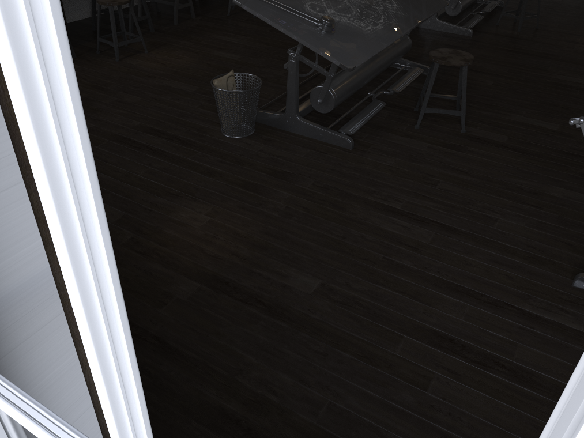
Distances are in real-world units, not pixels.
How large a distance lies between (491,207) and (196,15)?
4632 mm

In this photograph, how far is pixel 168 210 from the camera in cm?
287

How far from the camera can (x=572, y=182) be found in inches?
127

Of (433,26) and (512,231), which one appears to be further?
(433,26)

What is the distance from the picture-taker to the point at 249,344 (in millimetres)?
2125

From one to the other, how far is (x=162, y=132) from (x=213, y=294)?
1690 millimetres

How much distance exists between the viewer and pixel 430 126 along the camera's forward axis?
3833 mm

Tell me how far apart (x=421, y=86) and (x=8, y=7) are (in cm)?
458

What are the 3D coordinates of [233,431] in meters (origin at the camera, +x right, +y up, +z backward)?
(-0.20, -0.74, -1.82)

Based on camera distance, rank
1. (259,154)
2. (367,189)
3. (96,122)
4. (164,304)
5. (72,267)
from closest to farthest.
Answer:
(72,267), (164,304), (367,189), (259,154), (96,122)

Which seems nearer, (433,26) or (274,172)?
(274,172)

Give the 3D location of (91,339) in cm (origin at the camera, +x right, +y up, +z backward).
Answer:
(-13, -8, -34)

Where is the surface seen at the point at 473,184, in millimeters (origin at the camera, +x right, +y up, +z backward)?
(1134, 218, -3180)

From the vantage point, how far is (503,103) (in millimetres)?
4227

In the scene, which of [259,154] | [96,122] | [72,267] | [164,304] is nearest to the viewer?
[72,267]

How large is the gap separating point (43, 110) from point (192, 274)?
2249 millimetres

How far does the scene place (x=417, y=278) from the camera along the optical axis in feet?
8.12

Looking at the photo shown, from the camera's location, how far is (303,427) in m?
1.84

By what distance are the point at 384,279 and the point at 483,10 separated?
5395 mm

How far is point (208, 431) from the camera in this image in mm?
1815

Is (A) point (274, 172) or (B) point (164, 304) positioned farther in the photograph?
(A) point (274, 172)

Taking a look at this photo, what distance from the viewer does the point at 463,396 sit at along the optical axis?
1.96m

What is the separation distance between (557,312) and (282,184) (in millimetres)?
1609
